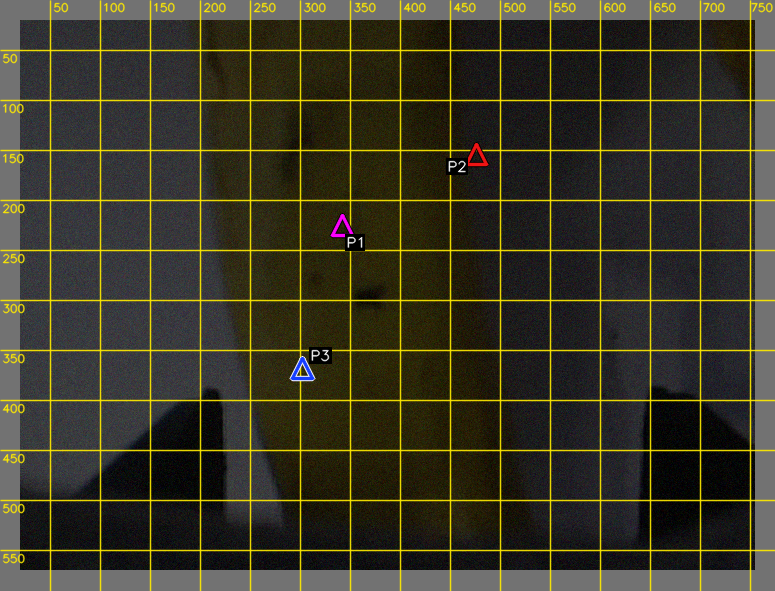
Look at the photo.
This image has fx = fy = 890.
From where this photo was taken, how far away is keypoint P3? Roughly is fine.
11 cm
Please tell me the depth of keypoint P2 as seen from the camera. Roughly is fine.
14 cm
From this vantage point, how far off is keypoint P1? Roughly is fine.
10 cm
